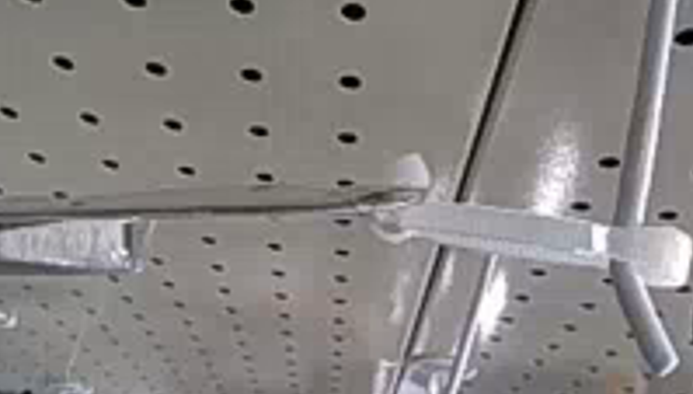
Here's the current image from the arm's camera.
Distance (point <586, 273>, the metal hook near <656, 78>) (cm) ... 19
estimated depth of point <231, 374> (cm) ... 52
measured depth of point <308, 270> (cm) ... 34
